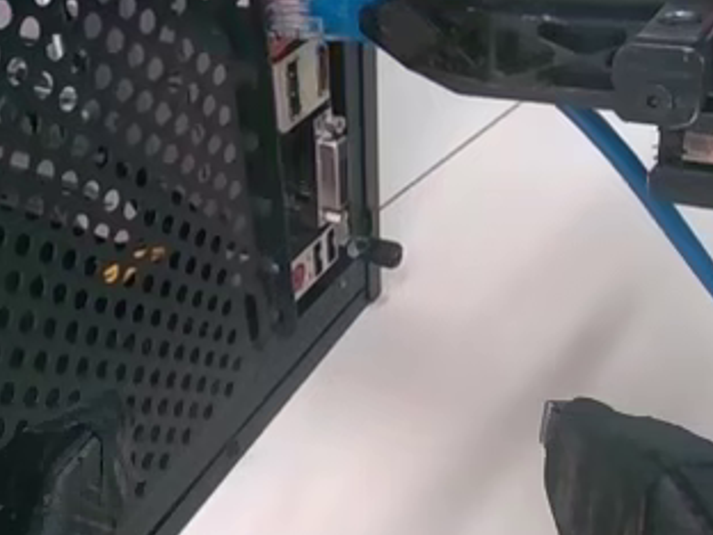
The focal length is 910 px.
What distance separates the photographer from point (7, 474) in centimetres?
7.5

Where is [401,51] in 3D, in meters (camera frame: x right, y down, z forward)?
(0.010, -0.049, 0.215)

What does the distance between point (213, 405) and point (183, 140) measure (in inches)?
3.33

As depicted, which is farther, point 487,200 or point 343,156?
point 487,200

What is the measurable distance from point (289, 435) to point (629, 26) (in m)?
0.17

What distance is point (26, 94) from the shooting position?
170 mm

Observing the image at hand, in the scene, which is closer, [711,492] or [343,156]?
[711,492]

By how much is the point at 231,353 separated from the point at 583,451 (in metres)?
0.18

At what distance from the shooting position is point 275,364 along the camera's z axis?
0.29 metres

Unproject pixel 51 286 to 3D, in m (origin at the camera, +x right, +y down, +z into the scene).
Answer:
(-0.066, 0.004, 0.189)

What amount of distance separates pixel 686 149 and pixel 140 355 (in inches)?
5.22

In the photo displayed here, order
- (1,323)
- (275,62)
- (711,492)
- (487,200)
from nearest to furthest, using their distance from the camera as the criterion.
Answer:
(711,492) → (1,323) → (275,62) → (487,200)

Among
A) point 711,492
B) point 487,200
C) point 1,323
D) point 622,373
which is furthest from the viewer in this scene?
point 487,200

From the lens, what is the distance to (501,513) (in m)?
0.26

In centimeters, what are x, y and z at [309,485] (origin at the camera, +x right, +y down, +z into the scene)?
(-1.5, 6.8, 27.5)

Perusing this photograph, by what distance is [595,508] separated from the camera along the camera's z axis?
0.09 meters

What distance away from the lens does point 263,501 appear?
0.890ft

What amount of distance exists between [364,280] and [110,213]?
147 mm

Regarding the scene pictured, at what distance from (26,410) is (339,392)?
0.14 metres

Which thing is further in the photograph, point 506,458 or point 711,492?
point 506,458

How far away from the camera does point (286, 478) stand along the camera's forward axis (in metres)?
0.28

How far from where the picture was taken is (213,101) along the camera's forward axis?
223 millimetres

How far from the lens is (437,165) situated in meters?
0.42
